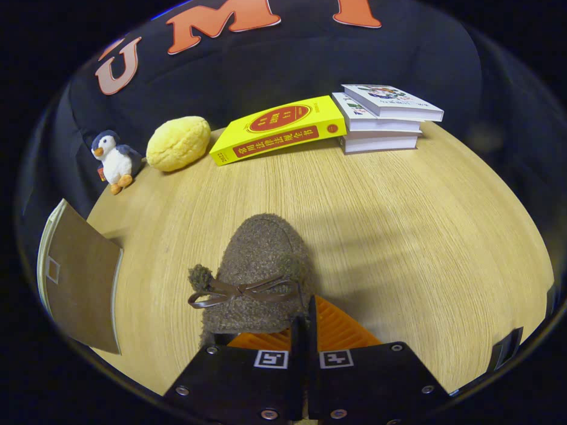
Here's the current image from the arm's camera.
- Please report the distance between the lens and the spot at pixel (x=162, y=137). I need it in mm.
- Looks like 359 millimeters.
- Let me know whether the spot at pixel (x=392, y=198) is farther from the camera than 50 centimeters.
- No.
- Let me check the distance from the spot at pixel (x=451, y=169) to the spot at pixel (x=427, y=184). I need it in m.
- 0.084 meters or so.
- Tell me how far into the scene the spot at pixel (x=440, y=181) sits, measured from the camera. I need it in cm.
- I'd say 23.6 centimeters.
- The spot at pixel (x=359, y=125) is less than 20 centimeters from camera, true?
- No.
